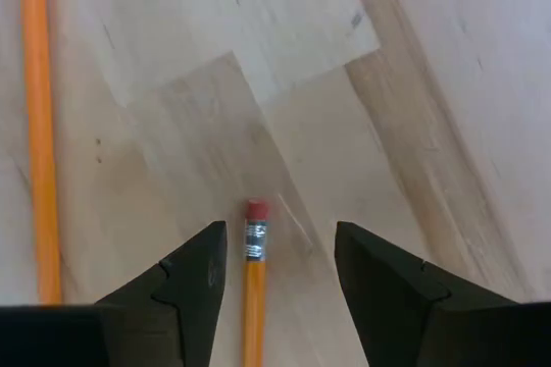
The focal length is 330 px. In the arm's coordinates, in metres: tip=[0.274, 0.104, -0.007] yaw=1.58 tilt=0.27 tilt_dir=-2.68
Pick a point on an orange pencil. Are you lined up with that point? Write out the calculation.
Orange pencil: pixel (255, 285)
Where the gripper would land: (288, 232)
Gap right in the picture ≈ -0.011 m
Gap up in the picture ≈ -0.019 m
Picture right, in the arm's axes = (cos(yaw), sin(yaw)) = (cos(1.58), sin(1.58)) = (-0.009, 1.000)
Picture up, in the arm's axes = (-sin(yaw), cos(yaw)) = (-1.000, -0.009)
Move = gap right · picture right + gap up · picture up = -0.011 · (-0.009, 1.000) + (-0.019) · (-1.000, -0.009) = (0.019, -0.011) m
Goal = tip + move = (0.274, 0.104) + (0.019, -0.011) = (0.293, 0.093) m
Length of the move = √(0.019² + (-0.011)²) = 0.022 m
Lined up (within 0.02 m)? 0.022 ≥ 0.02, so no
